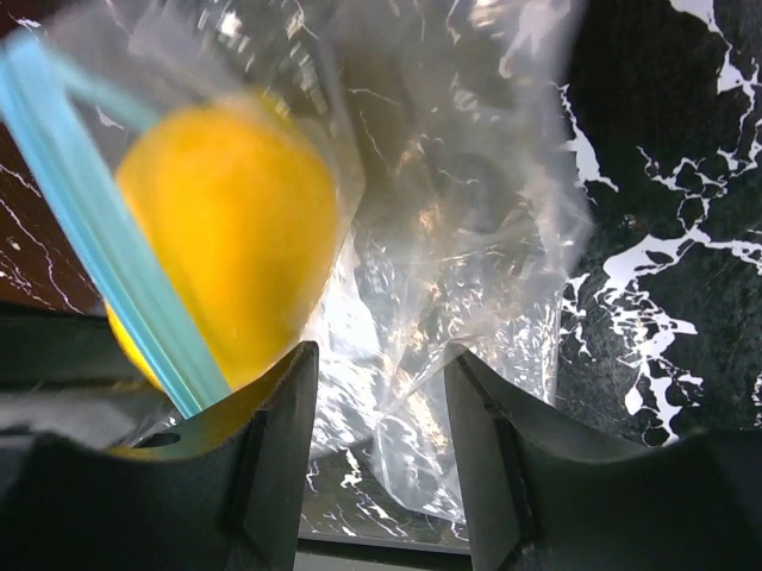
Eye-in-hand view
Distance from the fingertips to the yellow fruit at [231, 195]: 6.5 centimetres.
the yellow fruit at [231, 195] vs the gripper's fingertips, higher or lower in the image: Higher.
